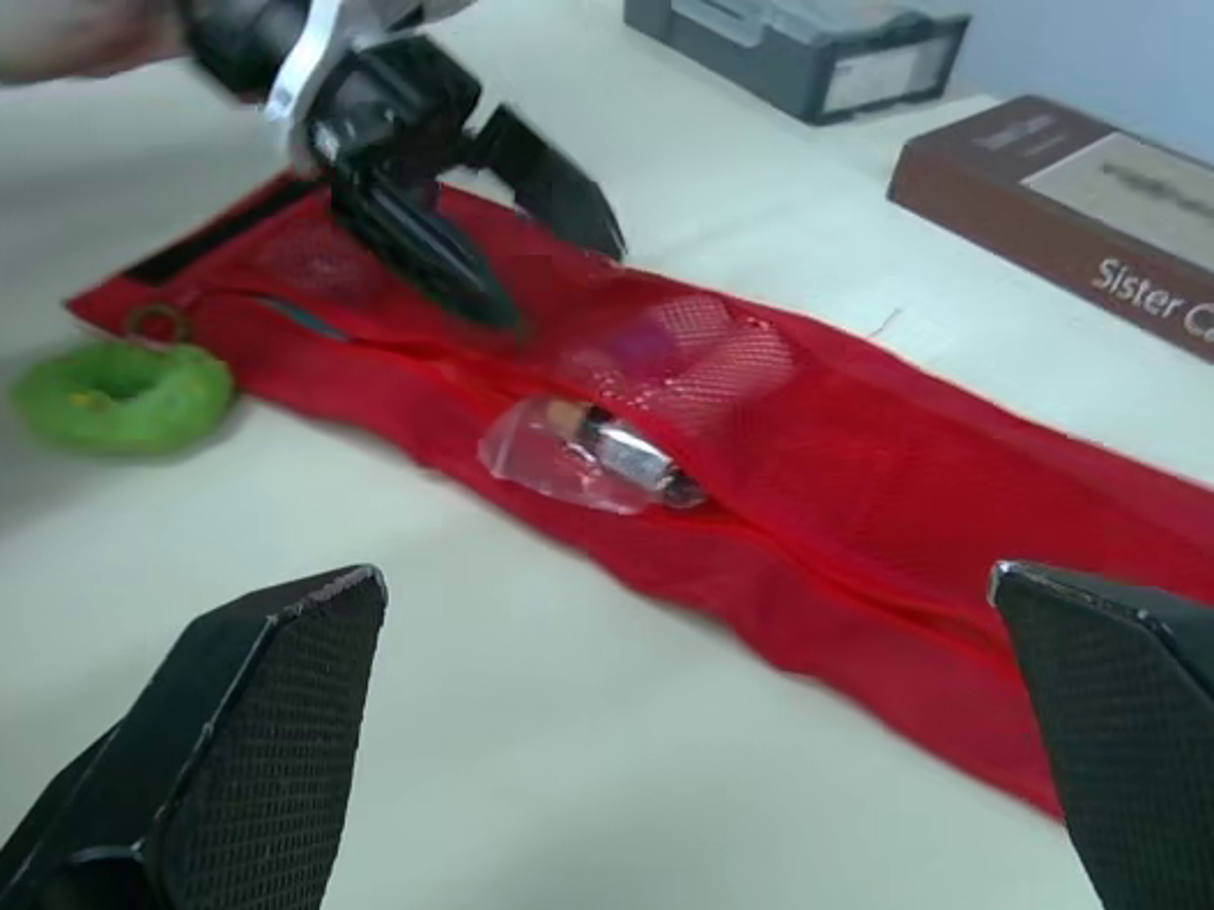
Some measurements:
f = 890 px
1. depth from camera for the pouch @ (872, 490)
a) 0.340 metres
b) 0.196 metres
a)
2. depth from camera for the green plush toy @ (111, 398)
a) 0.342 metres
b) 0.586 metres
a)
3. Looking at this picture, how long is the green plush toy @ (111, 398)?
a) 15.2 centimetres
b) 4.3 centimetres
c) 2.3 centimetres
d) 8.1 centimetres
d)
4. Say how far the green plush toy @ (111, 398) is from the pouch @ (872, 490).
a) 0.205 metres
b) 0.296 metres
b)
